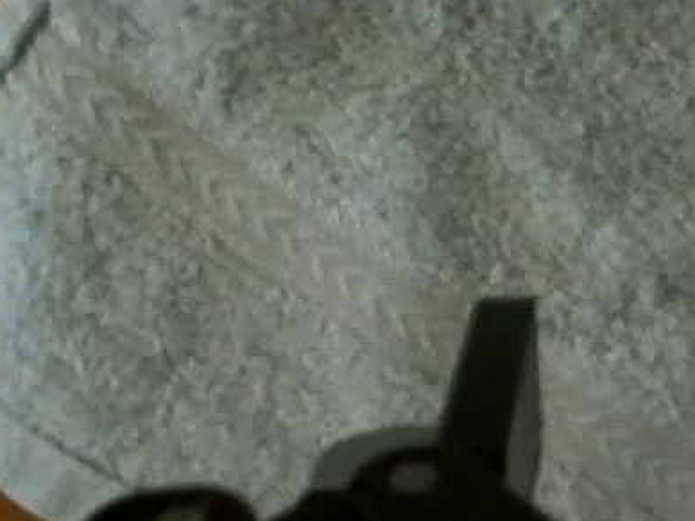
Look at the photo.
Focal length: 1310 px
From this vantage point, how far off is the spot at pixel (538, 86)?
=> approximately 22.7 centimetres
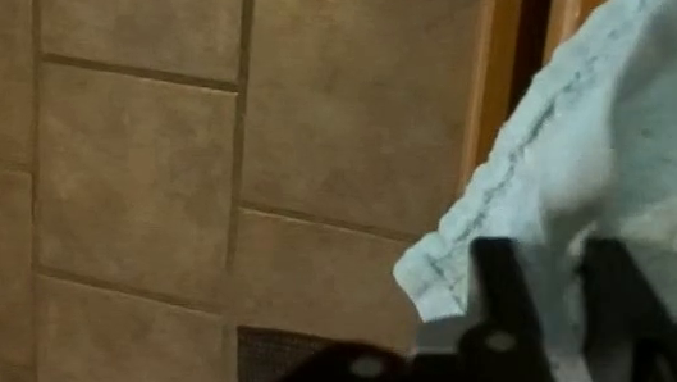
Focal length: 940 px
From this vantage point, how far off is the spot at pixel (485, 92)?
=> approximately 32.9 centimetres
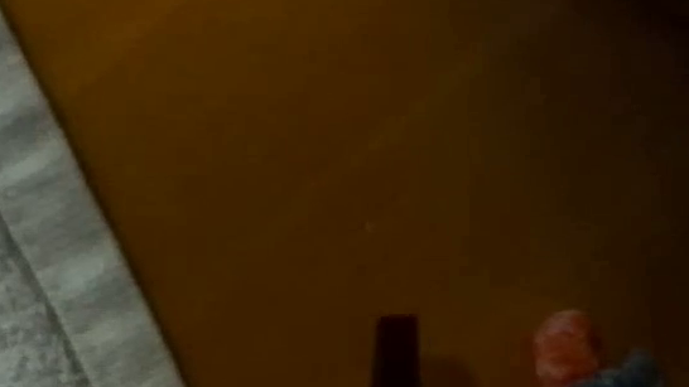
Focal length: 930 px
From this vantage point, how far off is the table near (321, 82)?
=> approximately 16.8 centimetres
